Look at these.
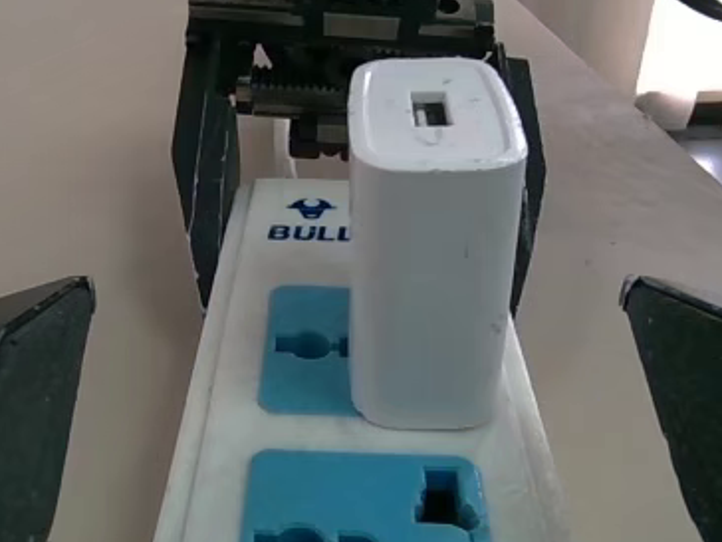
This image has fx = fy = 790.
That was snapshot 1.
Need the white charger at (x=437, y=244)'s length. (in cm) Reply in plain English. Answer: 6.1 cm or so.
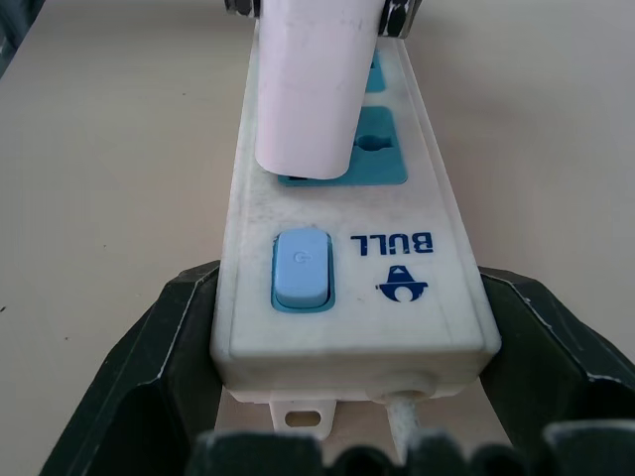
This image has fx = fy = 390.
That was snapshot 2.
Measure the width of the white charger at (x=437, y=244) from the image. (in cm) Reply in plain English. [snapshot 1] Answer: Probably around 2.4 cm.
